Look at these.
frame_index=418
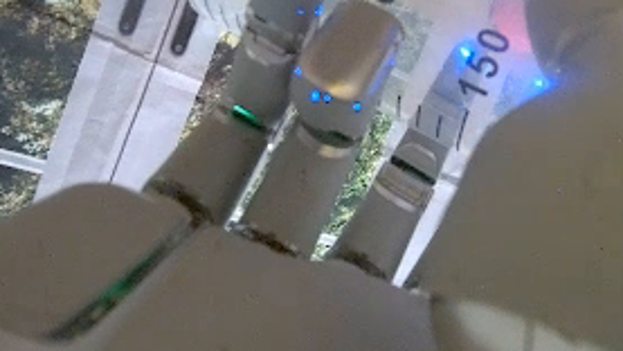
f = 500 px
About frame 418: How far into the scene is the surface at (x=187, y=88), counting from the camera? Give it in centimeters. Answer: around 50.7 cm
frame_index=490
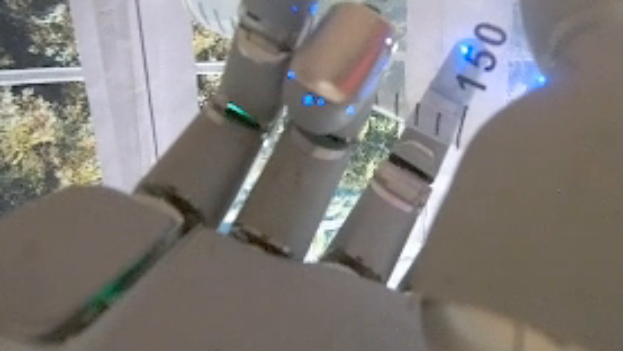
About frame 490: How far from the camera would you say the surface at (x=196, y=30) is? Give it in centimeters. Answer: around 50.2 cm
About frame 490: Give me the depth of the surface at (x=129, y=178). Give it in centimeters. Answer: around 55.5 cm
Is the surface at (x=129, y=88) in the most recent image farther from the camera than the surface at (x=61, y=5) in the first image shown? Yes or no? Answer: yes
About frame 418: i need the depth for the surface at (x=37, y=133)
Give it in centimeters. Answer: around 47.7 cm
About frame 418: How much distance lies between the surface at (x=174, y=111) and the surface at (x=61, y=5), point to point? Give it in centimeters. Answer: around 12.4 cm
